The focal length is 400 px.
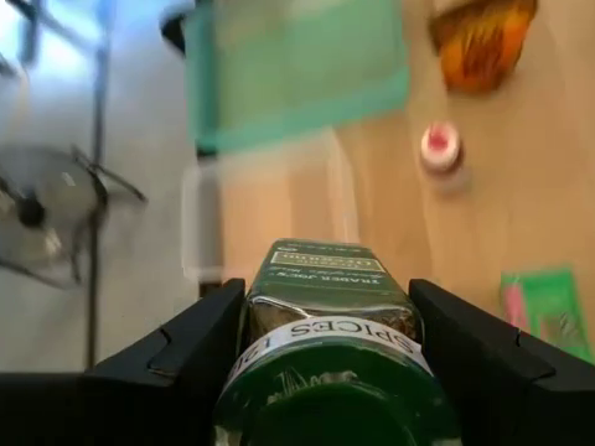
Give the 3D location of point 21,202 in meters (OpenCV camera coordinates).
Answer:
(-1.040, -0.077, 1.471)

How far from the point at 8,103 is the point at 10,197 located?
1.35 meters

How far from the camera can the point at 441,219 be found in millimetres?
391

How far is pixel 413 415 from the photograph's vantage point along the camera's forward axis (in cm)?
6.7

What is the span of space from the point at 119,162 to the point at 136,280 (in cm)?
58.7

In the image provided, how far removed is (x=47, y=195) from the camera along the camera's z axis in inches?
59.84

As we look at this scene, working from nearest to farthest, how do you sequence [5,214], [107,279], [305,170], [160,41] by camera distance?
1. [305,170]
2. [5,214]
3. [107,279]
4. [160,41]

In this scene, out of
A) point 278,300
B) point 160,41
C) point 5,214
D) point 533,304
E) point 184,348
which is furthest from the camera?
point 160,41

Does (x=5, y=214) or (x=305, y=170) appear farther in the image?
(x=5, y=214)

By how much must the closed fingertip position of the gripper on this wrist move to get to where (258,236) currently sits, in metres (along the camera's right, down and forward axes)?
(-0.053, -0.005, 0.361)

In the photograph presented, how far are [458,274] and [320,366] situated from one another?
340mm

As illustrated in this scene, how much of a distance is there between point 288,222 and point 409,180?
0.14 m

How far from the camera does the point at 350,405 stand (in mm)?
66

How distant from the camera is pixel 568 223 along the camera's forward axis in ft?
1.14

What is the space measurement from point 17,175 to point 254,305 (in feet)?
5.60

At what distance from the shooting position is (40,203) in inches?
59.89

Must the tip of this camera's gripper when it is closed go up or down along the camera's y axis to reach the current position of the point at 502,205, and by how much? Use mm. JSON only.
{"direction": "up", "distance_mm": 37}

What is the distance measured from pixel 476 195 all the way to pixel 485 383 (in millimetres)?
344

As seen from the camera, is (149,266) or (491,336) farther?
(149,266)

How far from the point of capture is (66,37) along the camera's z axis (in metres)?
2.31

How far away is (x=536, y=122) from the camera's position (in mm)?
374

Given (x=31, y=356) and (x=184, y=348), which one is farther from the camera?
(x=31, y=356)

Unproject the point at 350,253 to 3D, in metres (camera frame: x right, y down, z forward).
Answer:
(0.016, 0.009, 0.123)

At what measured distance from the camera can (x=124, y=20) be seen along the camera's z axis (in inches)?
83.00

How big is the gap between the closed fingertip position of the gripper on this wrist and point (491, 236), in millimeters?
310

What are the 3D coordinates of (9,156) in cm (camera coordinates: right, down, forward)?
(-103.6, -23.8, 140.0)

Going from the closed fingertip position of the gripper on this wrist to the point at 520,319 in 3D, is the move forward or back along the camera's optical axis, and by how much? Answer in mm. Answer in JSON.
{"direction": "forward", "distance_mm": 129}
